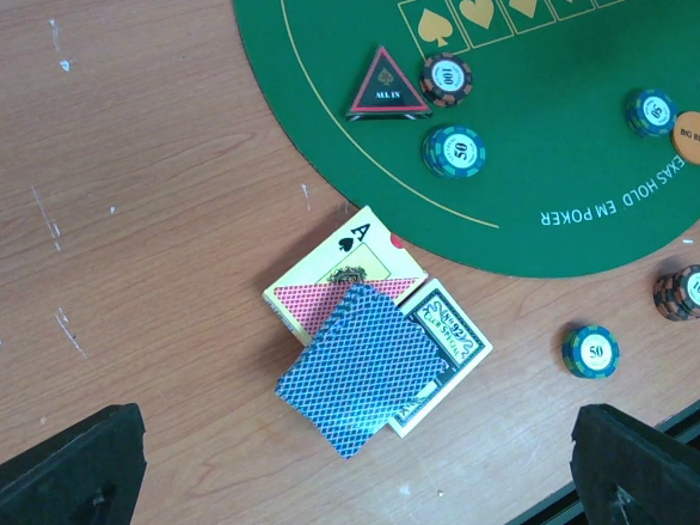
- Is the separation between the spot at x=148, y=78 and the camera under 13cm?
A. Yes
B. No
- B
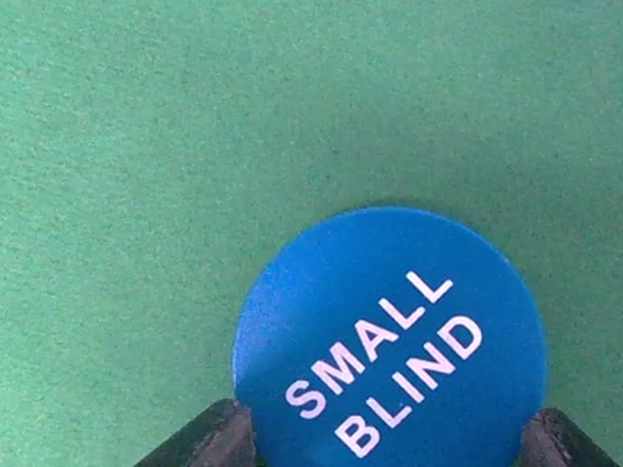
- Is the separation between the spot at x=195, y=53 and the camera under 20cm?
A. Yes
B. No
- A
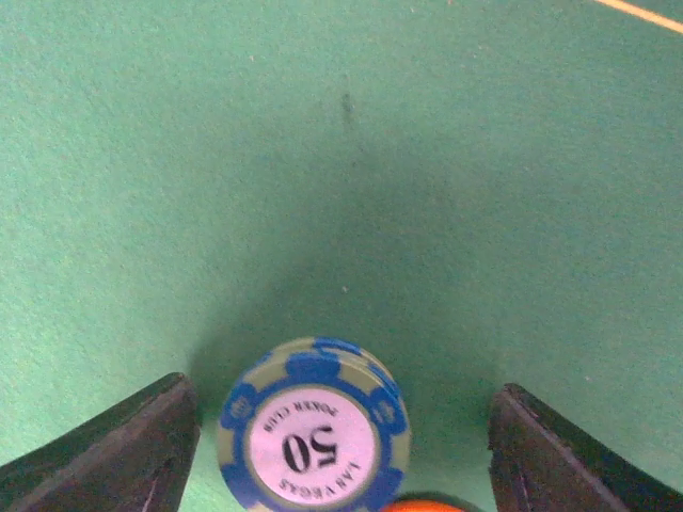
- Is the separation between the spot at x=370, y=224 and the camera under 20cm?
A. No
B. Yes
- B
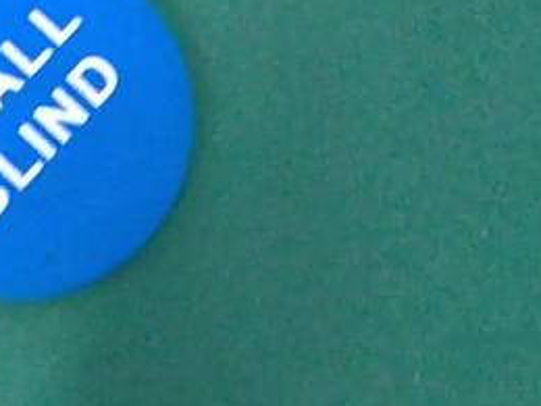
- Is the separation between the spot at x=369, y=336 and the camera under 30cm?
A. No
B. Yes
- B
